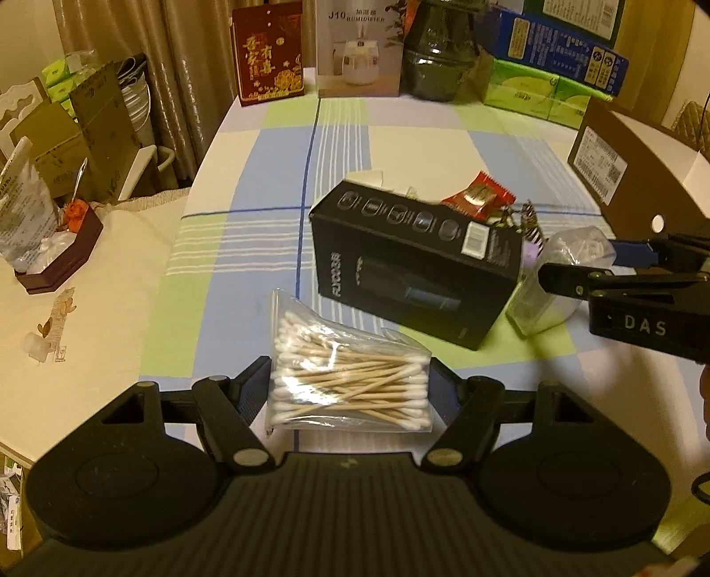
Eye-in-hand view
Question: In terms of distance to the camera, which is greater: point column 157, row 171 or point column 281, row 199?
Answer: point column 157, row 171

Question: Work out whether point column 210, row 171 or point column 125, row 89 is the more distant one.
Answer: point column 125, row 89

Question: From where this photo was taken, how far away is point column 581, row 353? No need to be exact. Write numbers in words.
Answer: eight inches

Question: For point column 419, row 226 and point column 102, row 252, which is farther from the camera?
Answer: point column 102, row 252

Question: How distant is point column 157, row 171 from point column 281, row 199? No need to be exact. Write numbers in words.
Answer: forty-four inches

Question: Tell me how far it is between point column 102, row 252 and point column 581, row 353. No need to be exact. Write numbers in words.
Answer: thirty-five inches

